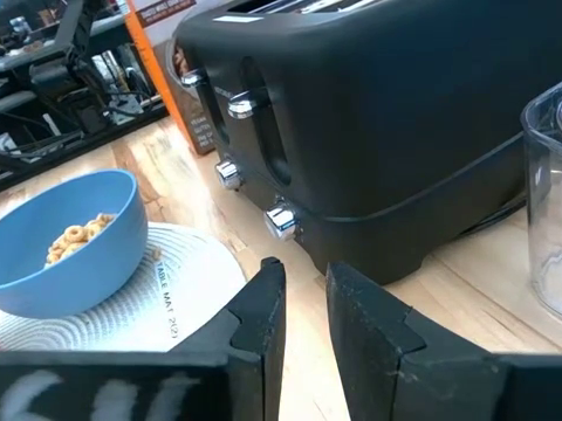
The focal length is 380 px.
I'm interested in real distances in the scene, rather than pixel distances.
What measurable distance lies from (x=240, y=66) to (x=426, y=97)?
0.11 metres

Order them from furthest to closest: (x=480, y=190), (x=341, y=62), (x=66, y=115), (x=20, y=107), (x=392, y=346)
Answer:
(x=20, y=107)
(x=66, y=115)
(x=480, y=190)
(x=341, y=62)
(x=392, y=346)

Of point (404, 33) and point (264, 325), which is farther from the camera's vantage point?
point (404, 33)

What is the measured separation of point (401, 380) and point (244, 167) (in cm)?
28.8

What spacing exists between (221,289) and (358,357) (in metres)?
0.23

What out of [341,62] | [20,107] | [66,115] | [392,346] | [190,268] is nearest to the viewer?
[392,346]

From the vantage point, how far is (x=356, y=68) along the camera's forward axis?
183mm

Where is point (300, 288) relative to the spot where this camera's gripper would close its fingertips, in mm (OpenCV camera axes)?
(7, 38, 170)

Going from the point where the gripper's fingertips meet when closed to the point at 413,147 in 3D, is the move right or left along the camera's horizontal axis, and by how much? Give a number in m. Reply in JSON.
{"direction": "right", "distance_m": 0.069}

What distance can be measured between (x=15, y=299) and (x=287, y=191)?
8.10 inches

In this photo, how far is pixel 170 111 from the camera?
52.1cm

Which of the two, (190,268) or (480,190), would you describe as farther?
(190,268)

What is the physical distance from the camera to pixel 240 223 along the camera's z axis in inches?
14.40

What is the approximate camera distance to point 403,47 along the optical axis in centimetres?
18.8

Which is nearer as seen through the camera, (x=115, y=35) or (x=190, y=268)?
(x=190, y=268)

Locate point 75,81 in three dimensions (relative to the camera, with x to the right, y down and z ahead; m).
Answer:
(-0.340, -0.214, 0.611)

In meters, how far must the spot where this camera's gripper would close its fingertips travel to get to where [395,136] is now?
0.13

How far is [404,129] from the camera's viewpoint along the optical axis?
0.686 feet

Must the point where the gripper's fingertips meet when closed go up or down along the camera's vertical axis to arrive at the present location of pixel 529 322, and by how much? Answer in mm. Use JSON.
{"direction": "down", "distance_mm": 43}

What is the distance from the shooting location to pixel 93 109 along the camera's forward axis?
0.66 m

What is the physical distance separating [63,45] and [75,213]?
39.3 centimetres

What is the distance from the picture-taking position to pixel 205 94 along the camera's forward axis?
324mm

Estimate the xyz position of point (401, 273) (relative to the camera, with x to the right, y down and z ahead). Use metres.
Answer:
(0.080, 0.042, 0.257)

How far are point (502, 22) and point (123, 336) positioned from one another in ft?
1.05

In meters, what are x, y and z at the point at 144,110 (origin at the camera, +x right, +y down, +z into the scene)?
(-0.271, -0.199, 0.742)

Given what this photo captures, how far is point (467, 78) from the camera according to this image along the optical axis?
0.21m

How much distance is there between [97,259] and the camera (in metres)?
0.27
